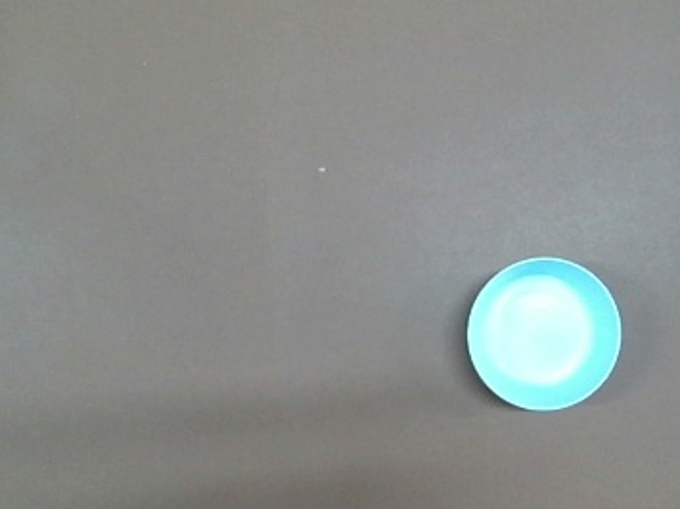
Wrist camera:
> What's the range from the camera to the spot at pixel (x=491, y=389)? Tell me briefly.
587mm, roughly.
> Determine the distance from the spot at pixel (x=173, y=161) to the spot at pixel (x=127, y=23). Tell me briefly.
Approximately 120mm.
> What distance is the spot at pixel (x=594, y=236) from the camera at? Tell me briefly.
Estimated at 602mm.
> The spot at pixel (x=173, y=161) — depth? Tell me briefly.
About 657mm.
